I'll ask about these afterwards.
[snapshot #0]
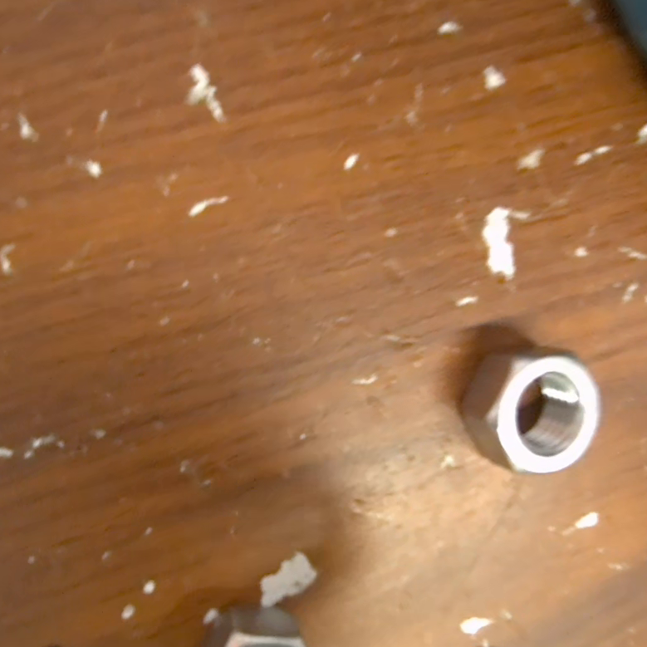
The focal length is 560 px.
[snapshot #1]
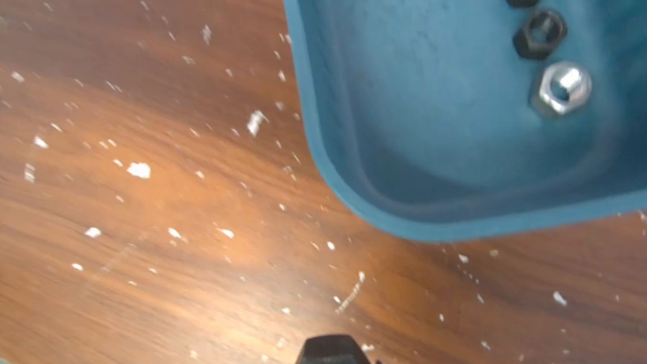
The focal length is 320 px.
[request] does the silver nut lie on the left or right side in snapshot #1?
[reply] Right
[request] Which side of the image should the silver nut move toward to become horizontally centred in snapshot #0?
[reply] Left
